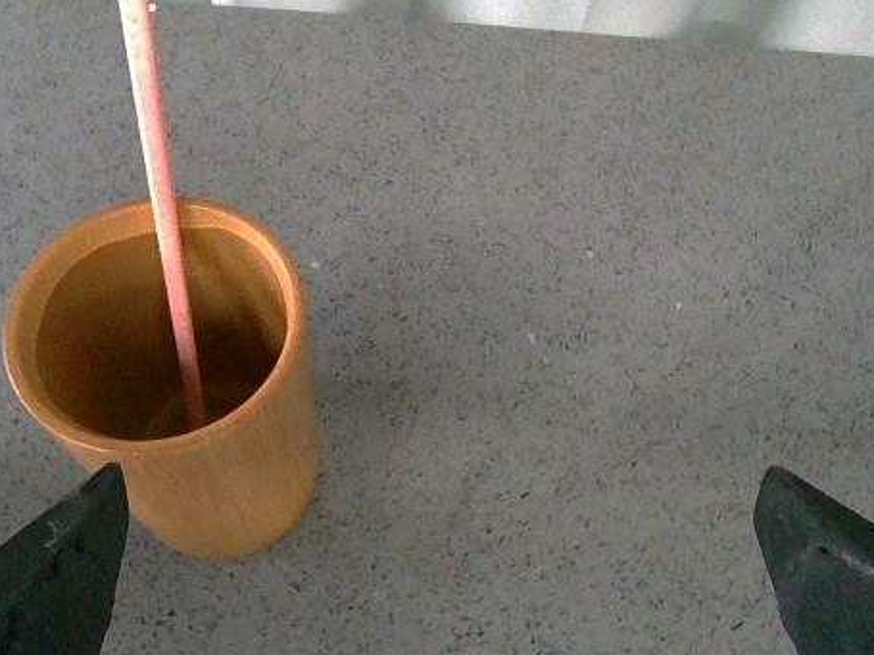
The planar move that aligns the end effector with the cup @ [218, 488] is 0.051 m left and 0.087 m down.
